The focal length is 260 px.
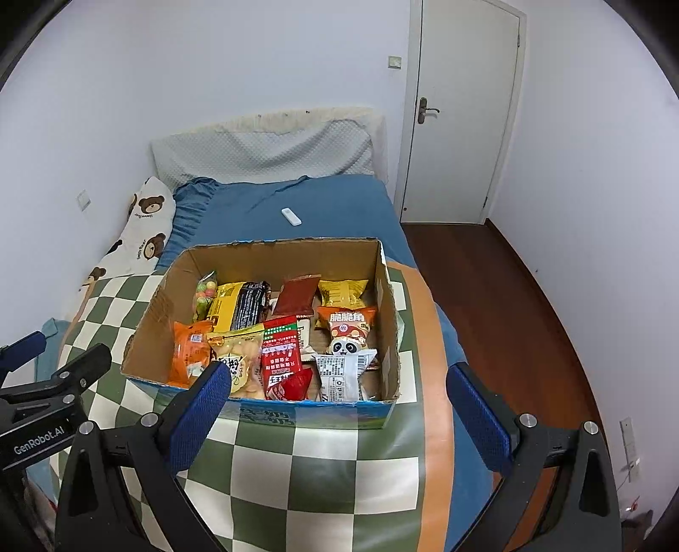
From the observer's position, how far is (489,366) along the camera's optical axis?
1.16 meters

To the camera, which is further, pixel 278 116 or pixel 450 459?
pixel 278 116

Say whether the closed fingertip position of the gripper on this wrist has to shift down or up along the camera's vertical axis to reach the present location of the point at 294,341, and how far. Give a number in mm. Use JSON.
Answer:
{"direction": "down", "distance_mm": 37}

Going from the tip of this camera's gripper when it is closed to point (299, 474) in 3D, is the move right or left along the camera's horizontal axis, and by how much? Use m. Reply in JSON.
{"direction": "left", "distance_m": 0.047}

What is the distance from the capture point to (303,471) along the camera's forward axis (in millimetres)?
256

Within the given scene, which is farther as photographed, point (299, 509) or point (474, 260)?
point (474, 260)

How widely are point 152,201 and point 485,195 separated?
2.35 m

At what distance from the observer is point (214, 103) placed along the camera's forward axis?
116.1 centimetres

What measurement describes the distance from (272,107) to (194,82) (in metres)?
0.54

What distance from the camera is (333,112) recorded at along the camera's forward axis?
1293mm

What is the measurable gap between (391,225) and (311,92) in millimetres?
929

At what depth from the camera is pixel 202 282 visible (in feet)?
1.33

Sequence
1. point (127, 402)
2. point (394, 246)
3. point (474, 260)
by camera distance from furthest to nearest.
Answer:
1. point (474, 260)
2. point (394, 246)
3. point (127, 402)

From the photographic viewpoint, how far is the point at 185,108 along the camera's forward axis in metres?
1.13

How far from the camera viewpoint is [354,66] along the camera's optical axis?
1109 millimetres

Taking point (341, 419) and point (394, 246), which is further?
point (394, 246)

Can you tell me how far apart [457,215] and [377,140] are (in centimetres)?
96.9

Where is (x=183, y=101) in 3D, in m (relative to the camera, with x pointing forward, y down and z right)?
(1.094, -1.127, -0.949)

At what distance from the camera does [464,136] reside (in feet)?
4.73

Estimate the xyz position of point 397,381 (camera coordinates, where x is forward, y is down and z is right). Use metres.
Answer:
(0.232, 0.090, 0.055)

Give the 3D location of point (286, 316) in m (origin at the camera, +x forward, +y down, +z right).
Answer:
(0.366, 0.043, -0.073)

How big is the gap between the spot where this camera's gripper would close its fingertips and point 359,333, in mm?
213

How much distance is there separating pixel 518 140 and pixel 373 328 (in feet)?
6.31

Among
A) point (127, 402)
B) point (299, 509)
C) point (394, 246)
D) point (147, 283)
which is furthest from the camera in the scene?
point (394, 246)

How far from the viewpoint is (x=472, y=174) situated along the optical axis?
167.4cm

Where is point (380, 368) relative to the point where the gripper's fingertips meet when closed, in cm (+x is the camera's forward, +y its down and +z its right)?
(19.7, 7.0, 5.4)

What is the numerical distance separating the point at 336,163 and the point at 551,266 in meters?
1.57
